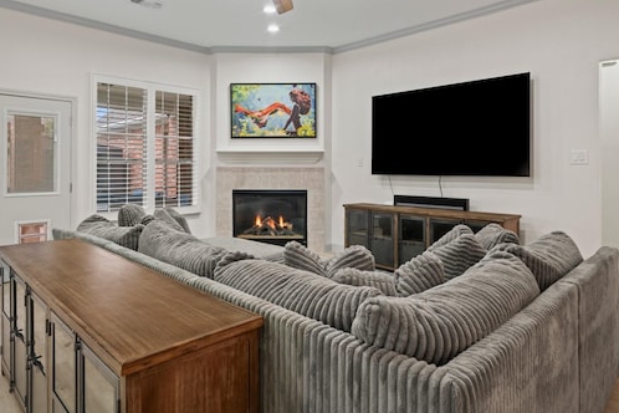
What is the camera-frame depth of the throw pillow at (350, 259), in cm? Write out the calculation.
Opposite edges: (325, 265), (374, 257)
True size across the line of sight ≈ 20.9 cm
Apparent size = sqrt((374 - 325)^2 + (265 - 257)^2) = 50 px
Focal length ≈ 420 px
Depth = focal length * true size / apparent size = 420 * 20.9 / 50 = 175.6 cm
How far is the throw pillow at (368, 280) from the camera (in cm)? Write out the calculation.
Opposite edges: (332, 277), (397, 294)
True size across the line of sight ≈ 24.3 cm
Apparent size = sqrt((397 - 332)^2 + (294 - 277)^2) = 67 px
Depth = focal length * true size / apparent size = 420 * 24.3 / 67 = 152.3 cm
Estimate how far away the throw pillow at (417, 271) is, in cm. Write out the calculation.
Opposite edges: (395, 285), (443, 264)
True size across the line of sight ≈ 19.0 cm
Apparent size = sqrt((443 - 395)^2 + (285 - 264)^2) = 52 px
Depth = focal length * true size / apparent size = 420 * 19.0 / 52 = 153.5 cm
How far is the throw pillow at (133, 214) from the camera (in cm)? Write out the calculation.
Opposite edges: (117, 214), (146, 214)
True size across the line of sight ≈ 20.6 cm
Apparent size = 146 - 117 = 29 px
Depth = focal length * true size / apparent size = 420 * 20.6 / 29 = 298.3 cm
